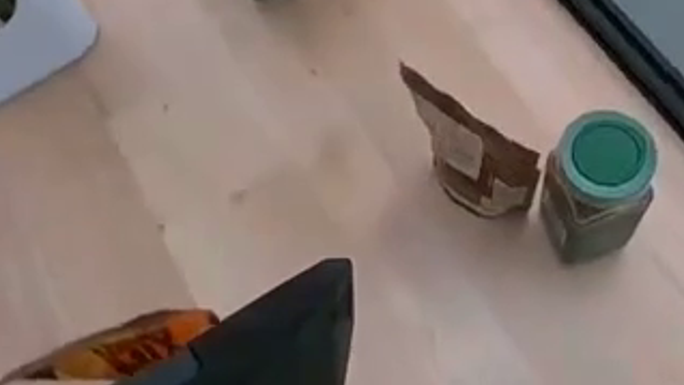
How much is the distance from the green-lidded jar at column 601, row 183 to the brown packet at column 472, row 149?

It comes to 0.073 m.

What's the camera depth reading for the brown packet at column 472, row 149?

It's 0.349 m away.

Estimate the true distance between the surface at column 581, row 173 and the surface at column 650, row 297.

It's about 0.120 m.

